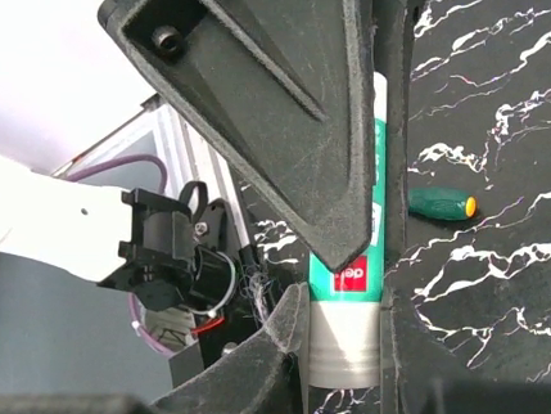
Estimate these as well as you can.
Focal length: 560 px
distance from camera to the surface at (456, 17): 55.8 centimetres
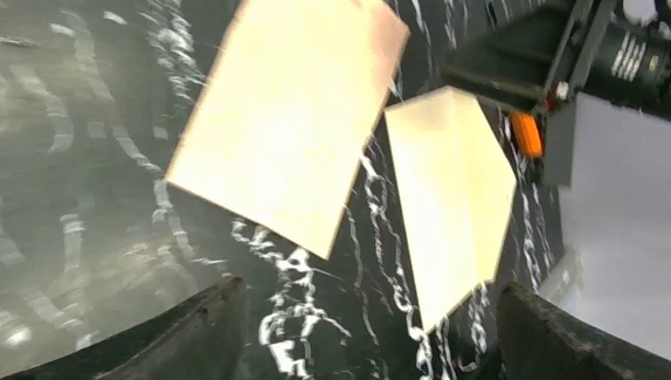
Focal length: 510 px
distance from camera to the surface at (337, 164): 38.9 centimetres
